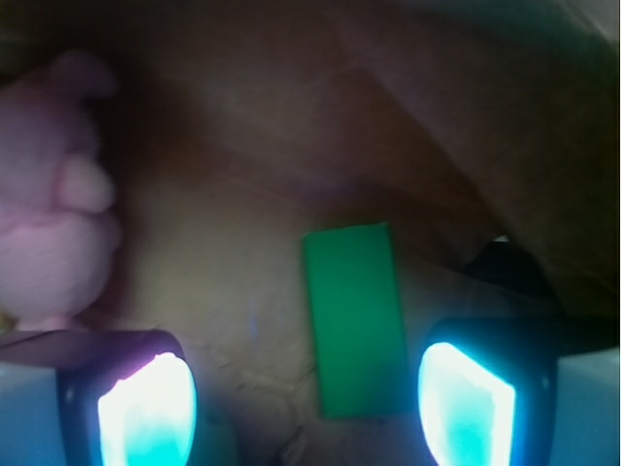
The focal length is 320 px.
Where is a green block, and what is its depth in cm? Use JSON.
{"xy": [353, 321], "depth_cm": 10.2}
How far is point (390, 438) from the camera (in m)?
0.116
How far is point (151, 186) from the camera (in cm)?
11.5
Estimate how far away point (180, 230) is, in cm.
11.4
